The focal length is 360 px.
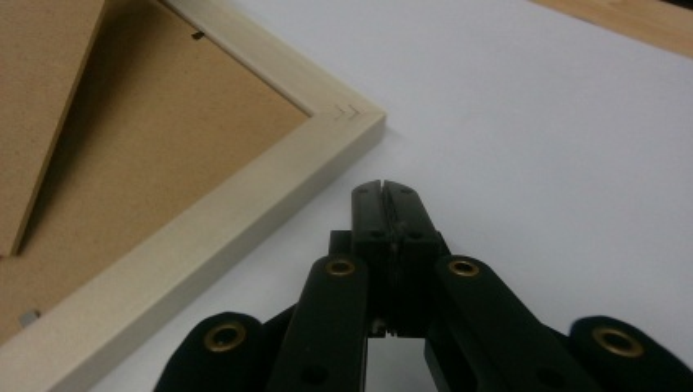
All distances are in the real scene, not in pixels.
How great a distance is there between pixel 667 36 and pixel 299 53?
26.9 cm

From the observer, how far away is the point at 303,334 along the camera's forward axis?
0.181 feet

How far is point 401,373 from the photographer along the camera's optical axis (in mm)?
123

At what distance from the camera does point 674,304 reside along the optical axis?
0.457 ft

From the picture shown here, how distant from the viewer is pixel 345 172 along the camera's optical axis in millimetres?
169

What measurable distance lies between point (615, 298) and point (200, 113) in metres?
0.205

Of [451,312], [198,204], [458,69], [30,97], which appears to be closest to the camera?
[451,312]

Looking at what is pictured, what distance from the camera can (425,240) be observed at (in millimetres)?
78

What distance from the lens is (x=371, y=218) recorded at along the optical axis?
3.47 inches

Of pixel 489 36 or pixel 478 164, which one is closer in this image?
pixel 478 164

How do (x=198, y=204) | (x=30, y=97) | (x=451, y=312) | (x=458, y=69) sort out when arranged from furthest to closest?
(x=458, y=69), (x=30, y=97), (x=198, y=204), (x=451, y=312)

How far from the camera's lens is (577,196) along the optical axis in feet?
0.538

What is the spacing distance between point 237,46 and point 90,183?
10.4cm

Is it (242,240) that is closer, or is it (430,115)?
(242,240)

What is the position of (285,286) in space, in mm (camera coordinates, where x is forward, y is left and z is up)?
(141, 24, -36)

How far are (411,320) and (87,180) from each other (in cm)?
16.3

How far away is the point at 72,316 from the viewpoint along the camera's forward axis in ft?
0.354

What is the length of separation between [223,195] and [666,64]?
266mm

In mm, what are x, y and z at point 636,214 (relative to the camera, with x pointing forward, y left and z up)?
(160, -132, -9)

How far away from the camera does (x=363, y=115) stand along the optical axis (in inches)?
6.75

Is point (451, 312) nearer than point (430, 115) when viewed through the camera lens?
Yes

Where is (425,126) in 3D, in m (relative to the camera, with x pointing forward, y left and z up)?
(0.185, -0.041, 0.036)

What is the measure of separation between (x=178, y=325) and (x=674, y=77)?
29.2cm
